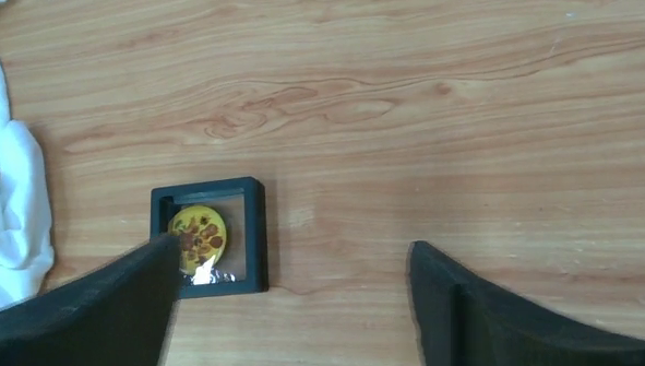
<question>depth of pixel column 611, row 262</question>
<answer>238 mm</answer>
<question>What is the depth value of pixel column 191, row 361?</question>
<answer>286 mm</answer>
<question>Please determine whether pixel column 526, row 282 is closer to the camera than pixel column 281, row 31. Return a boolean.</question>
<answer>true</answer>
<question>Please tell me the depth of pixel column 314, row 75 as seen from the camera.</question>
<answer>313 mm</answer>
